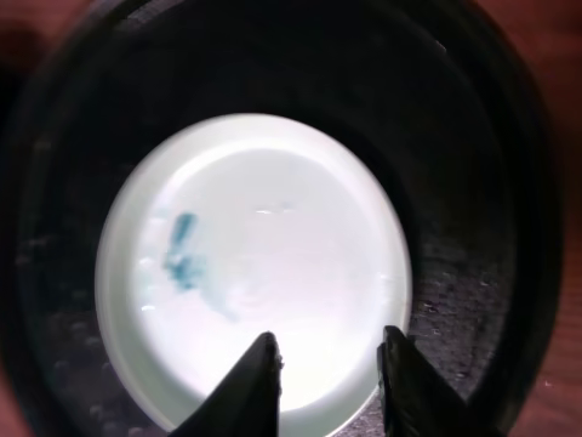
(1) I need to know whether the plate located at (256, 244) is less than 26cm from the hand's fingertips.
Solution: Yes
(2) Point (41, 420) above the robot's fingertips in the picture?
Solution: No
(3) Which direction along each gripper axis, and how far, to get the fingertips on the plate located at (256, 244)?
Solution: Left by 3.8cm, then down by 4.0cm, then forward by 13.2cm
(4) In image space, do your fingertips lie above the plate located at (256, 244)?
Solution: No
